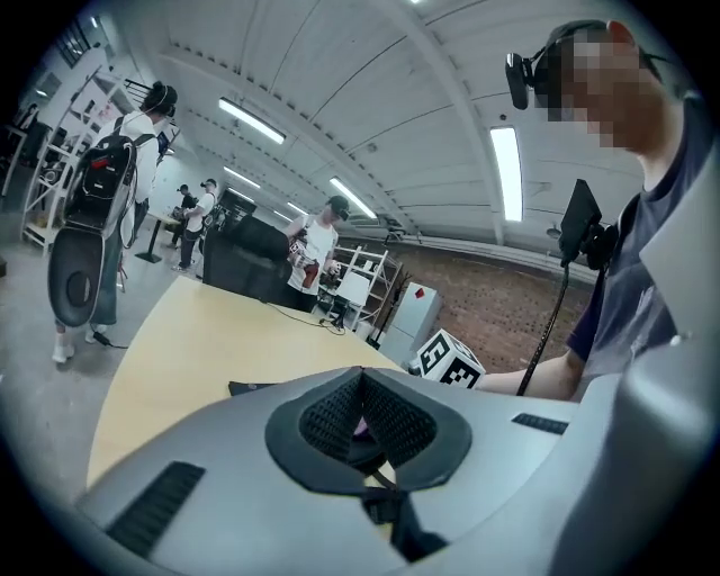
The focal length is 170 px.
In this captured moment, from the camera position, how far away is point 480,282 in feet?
8.929

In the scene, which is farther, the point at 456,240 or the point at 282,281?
the point at 456,240

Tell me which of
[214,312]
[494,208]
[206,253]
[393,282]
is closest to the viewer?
[214,312]

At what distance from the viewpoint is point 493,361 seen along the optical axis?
7.192ft

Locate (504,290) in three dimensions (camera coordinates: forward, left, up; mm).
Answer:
(2398, -2466, -66)

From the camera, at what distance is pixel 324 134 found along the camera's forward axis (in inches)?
80.37

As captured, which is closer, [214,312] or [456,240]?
[214,312]

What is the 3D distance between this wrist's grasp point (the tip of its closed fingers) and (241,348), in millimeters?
476

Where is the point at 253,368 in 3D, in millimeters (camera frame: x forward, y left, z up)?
(366, 270, -207)

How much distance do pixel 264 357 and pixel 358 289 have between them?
2.486 feet

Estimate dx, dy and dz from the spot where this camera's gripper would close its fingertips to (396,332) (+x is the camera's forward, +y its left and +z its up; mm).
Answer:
(2795, -631, -750)

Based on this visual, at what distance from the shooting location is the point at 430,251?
11.955 feet

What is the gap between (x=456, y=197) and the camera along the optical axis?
226.6 cm

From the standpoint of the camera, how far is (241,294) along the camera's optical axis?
81.9 centimetres

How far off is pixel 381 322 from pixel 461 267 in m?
2.082

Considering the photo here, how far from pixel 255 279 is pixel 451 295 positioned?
10.505ft

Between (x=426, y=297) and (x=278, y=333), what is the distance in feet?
8.454

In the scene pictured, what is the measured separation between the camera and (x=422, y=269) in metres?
3.643

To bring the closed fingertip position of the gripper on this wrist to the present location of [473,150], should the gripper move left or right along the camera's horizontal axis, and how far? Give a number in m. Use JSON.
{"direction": "right", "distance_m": 1.239}

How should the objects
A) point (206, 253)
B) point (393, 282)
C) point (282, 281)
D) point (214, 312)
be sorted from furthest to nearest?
1. point (393, 282)
2. point (282, 281)
3. point (206, 253)
4. point (214, 312)

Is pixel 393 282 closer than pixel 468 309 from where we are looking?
No

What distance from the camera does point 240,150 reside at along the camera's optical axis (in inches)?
116.37

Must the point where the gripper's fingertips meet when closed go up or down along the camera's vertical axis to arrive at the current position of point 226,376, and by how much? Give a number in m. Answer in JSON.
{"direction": "down", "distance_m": 0.143}

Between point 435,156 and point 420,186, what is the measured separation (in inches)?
27.83

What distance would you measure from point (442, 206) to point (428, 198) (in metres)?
0.293

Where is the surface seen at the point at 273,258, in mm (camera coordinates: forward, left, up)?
(926, 505, 169)

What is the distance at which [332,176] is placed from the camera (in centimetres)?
321.1
